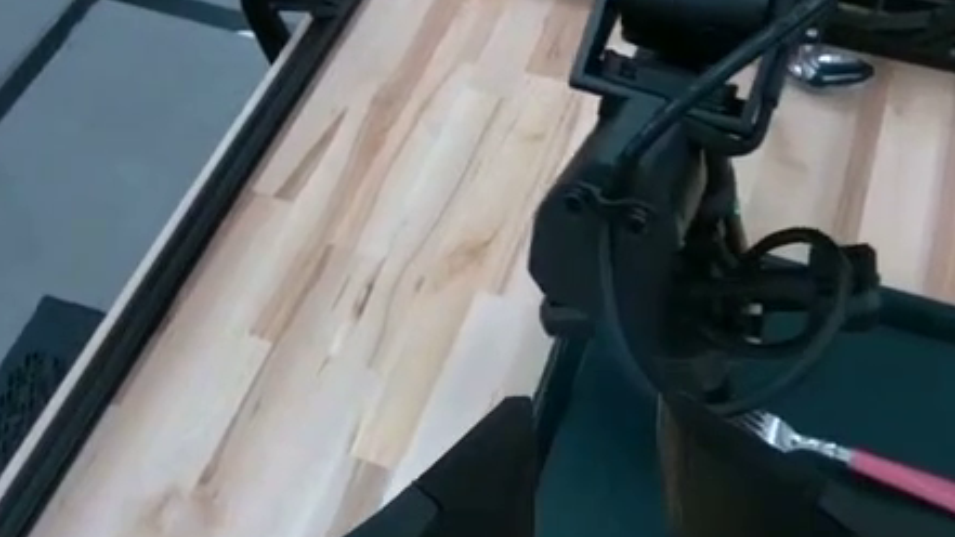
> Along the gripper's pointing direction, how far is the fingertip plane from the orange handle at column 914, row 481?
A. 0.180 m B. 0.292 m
B
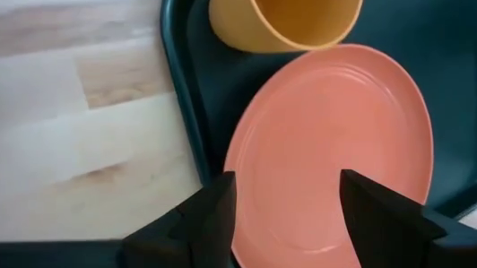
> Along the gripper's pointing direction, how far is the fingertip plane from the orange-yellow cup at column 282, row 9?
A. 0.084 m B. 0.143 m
B
